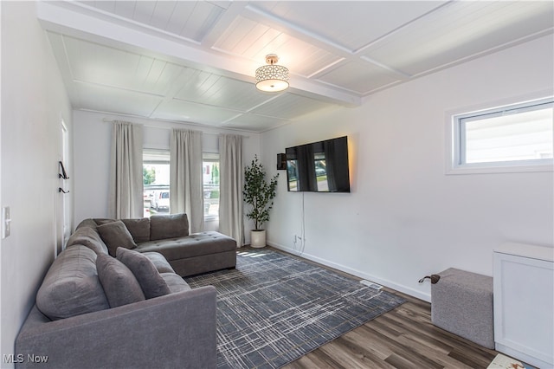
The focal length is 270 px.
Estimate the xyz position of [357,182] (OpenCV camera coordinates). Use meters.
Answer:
(1.13, -0.03, 3.77)

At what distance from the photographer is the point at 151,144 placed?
4.75m

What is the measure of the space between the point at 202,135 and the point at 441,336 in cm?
469

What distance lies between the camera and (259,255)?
16.2ft

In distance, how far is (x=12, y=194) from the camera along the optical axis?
3.85 ft

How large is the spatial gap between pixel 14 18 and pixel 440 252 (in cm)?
373

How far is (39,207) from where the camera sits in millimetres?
1713

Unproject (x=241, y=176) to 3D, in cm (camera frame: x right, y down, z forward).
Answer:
(-74, -17, 565)

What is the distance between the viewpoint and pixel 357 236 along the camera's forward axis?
3805 mm

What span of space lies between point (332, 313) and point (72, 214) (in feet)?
12.4

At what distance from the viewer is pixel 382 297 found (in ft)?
10.1

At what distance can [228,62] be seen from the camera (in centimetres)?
246

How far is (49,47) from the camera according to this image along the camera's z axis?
216 centimetres

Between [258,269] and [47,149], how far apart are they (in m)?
3.02

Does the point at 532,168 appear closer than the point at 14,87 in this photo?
No

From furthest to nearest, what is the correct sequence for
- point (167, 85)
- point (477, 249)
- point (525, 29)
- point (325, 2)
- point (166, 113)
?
point (166, 113), point (167, 85), point (477, 249), point (525, 29), point (325, 2)

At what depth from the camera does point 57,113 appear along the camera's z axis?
249 centimetres

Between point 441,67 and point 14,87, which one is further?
point 441,67

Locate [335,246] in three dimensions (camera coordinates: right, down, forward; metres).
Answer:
(0.91, 0.97, 4.16)

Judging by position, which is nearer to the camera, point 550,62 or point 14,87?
point 14,87

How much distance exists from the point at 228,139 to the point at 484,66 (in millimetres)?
4176

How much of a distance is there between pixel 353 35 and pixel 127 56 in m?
1.97

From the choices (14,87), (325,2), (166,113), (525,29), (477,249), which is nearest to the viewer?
(14,87)
